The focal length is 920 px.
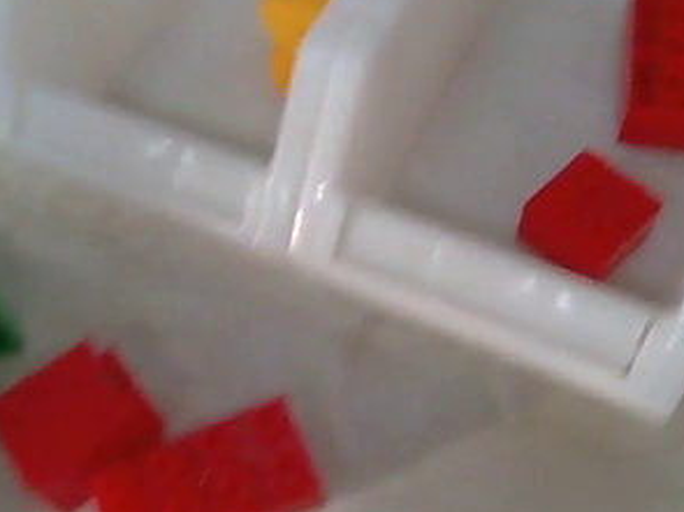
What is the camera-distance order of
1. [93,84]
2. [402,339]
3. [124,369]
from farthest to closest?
[93,84] > [402,339] > [124,369]

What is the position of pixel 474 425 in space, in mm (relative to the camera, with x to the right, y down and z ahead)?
(41, 53, 283)

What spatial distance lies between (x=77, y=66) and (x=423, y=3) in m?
0.132

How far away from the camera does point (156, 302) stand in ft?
1.027

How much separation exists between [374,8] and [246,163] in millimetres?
58

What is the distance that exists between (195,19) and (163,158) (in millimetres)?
108

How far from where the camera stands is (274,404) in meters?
0.268

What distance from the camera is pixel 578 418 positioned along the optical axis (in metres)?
0.282

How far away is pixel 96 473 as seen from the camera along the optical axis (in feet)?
0.859

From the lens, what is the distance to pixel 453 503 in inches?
10.62

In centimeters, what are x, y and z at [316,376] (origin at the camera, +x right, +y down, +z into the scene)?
(-0.8, 3.9, 29.5)

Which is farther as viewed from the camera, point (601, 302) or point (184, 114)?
point (184, 114)

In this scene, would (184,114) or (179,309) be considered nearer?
(179,309)

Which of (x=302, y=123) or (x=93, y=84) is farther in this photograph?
(x=93, y=84)

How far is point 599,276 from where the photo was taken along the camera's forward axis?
0.291 m

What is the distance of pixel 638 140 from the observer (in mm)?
321

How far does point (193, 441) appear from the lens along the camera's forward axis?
0.861 ft

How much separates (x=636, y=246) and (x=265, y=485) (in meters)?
0.144

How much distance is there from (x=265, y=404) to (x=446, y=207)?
10.0 cm

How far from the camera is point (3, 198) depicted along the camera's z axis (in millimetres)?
341

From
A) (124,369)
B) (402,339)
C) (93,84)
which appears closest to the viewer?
(124,369)

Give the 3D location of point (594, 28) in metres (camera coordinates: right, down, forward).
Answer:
(0.095, -0.084, 0.358)

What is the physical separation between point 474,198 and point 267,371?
0.094 metres
